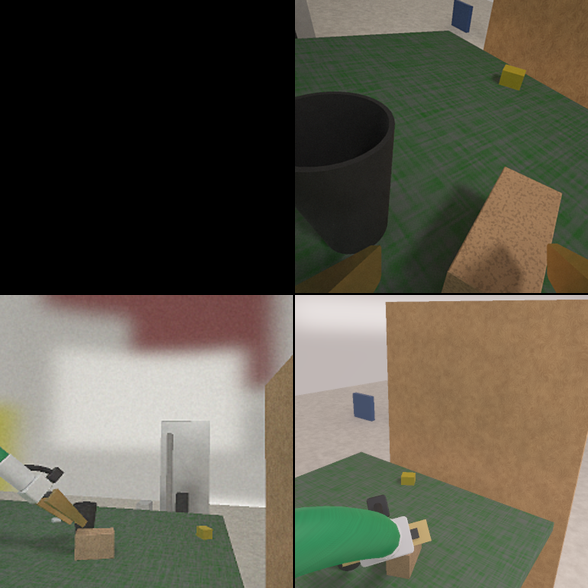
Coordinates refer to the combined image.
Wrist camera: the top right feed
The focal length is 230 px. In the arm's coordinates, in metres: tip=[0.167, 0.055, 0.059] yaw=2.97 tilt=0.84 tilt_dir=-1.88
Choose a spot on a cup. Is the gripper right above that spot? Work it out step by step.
Cup: pixel (328, 140)
Where the gripper would land if lowered vertically: (460, 272)
Offset right in the image ≈ -0.095 m
Offset up in the image ≈ 0.076 m
Image right, in the arm's axes = (cos(yaw), sin(yaw)) = (cos(2.97), sin(2.97)) = (-0.985, 0.171)
Image up, in the arm's axes = (-sin(yaw), cos(yaw)) = (-0.171, -0.985)
Move = offset right × image right + offset up × image up = -0.095 × (-0.985, 0.171) + 0.076 × (-0.171, -0.985) = (0.081, -0.091) m
Goal = tip + move = (0.167, 0.055) + (0.081, -0.091) = (0.248, -0.036) m
Distance to move = √(0.081² + (-0.091)²) = 0.122 m
Lined up (within 0.02 m)? 0.122 ≥ 0.02, so no
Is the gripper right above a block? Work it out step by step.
Block: pixel (512, 77)
Where the gripper would land if lowered vertically: (460, 272)
Offset right in the image ≈ 0.097 m
Offset up in the image ≈ 0.353 m
Image right, in the arm's axes = (cos(yaw), sin(yaw)) = (cos(2.97), sin(2.97)) = (-0.985, 0.171)
Image up, in the arm's axes = (-sin(yaw), cos(yaw)) = (-0.171, -0.985)
Move = offset right × image right + offset up × image up = 0.097 × (-0.985, 0.171) + 0.353 × (-0.171, -0.985) = (-0.156, -0.331) m
Goal = tip + move = (0.167, 0.055) + (-0.156, -0.331) = (0.011, -0.276) m
Distance to move = √((-0.156)² + (-0.331)²) = 0.366 m
Lined up (within 0.02 m)? 0.366 ≥ 0.02, so no
